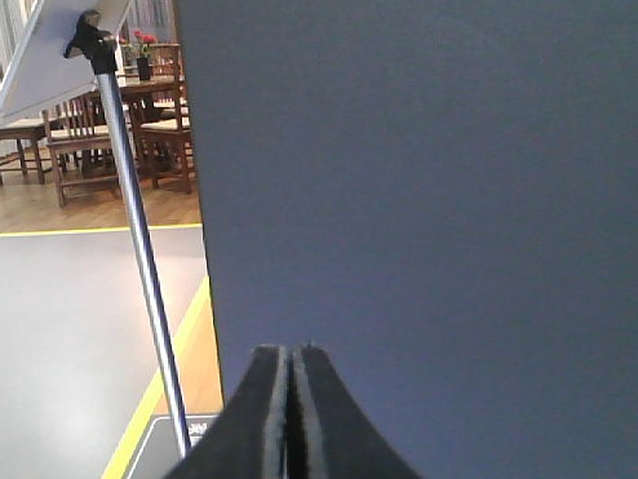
Which is the more faraway one, the point at column 218, row 20 or the point at column 84, row 438? Tell me briefly.
=> Farther: the point at column 84, row 438
Which is the more faraway one, the point at column 408, row 18 or the point at column 52, row 455? Tell me briefly.
=> Farther: the point at column 52, row 455
So how far away from us is the point at column 331, row 240 in this picture? Round it. Tell me briefly.
=> 51 cm, roughly.
Estimate the distance that separates the point at column 84, row 438 and the point at column 603, row 132. Round it. Tell me briefly.
=> About 174 cm apart.
At what distance from the camera does the point at column 603, row 132 appear? Round it. Tell me briefly.
=> Looks like 47 cm.
Looking at this photo, what's the depth of the point at column 474, row 97? Round it. Tell me briefly.
=> About 47 cm from the camera.
Estimate how far the point at column 474, row 97 lies from the point at column 218, row 20 in the physical scene. Round it. Tell me briefly.
=> Close to 19 cm.
Distance between the point at column 331, row 240 and the point at column 52, row 455 please
Round it. Tell me briefly.
=> Looks like 158 cm.
